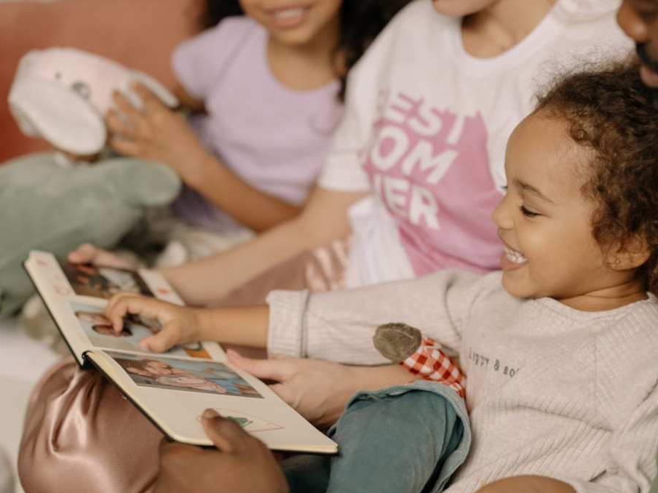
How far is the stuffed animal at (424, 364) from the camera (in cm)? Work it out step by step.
Edge pixels: (375, 330), (464, 378)
Physical size ≈ 12.8 cm
Apparent size = √((464 - 375)² + (378 - 330)²) = 101 px
Focal length ≈ 870 px
Depth = focal length · physical size / apparent size = 870 · 12.8 / 101 = 110.3 cm
